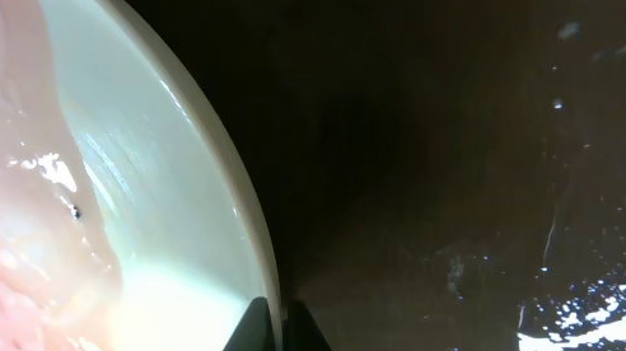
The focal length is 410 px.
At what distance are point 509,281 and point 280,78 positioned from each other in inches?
2.51

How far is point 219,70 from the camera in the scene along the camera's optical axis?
0.09 m

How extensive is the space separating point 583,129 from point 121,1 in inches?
3.75

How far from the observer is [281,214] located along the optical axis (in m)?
0.10

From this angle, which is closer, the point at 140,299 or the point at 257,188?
the point at 257,188

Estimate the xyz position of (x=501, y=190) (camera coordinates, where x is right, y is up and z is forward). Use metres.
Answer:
(0.036, -0.003, 0.083)

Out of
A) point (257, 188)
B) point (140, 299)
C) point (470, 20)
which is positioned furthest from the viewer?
point (140, 299)

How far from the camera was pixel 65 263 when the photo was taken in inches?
4.80

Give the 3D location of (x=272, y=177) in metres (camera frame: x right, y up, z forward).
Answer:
(-0.009, 0.000, 0.094)

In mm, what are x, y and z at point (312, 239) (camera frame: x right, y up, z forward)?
(0, -15, 98)

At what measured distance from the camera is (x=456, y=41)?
0.247 ft

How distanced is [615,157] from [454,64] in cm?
3.2

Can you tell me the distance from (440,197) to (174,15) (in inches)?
2.67

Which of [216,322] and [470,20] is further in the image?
[216,322]

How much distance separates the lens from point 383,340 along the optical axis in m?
0.10

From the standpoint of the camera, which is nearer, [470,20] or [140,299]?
[470,20]

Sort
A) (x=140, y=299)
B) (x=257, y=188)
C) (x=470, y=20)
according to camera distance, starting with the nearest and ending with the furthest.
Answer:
(x=470, y=20)
(x=257, y=188)
(x=140, y=299)

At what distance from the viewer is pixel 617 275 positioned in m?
0.08

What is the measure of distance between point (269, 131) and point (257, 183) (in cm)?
1.3

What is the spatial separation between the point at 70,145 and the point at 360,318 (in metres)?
0.09

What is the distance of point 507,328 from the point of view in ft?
0.31

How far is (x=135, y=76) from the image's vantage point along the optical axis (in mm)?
91

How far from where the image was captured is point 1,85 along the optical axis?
0.339ft
